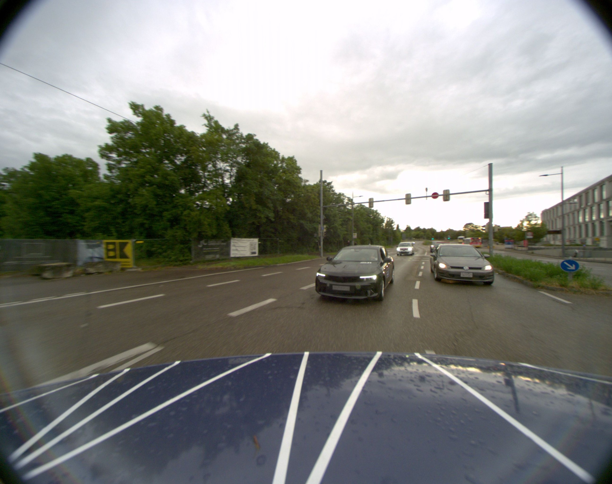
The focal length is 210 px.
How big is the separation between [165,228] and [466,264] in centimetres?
1715

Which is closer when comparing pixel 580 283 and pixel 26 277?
pixel 580 283

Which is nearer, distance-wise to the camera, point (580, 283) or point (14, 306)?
point (14, 306)

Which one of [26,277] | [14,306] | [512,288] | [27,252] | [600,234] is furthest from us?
[600,234]

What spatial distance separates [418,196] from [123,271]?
2381cm

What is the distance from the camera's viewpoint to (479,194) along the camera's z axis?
17582 mm

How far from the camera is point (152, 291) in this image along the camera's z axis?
8150mm

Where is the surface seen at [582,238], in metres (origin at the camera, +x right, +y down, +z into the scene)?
(71.37, -1.64, 55.77)

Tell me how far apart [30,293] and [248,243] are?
13695 mm

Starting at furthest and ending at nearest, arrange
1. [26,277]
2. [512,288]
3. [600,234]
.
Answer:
[600,234]
[26,277]
[512,288]

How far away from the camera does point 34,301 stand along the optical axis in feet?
22.7

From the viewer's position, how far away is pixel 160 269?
1457 cm

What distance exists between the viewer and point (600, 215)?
47.3 metres

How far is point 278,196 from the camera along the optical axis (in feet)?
65.3

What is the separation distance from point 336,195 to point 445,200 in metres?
28.6

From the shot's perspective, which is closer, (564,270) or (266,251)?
(564,270)

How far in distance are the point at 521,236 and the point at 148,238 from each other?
52668 millimetres

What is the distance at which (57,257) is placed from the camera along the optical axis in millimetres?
12913

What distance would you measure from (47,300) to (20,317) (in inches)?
79.1

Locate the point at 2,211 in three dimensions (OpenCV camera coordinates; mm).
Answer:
(-73184, -7886, 51521)

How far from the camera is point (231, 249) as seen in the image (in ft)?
62.7

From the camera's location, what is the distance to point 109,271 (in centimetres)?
1259

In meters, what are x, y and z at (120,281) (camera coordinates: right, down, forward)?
(-9.14, 1.79, 10.50)
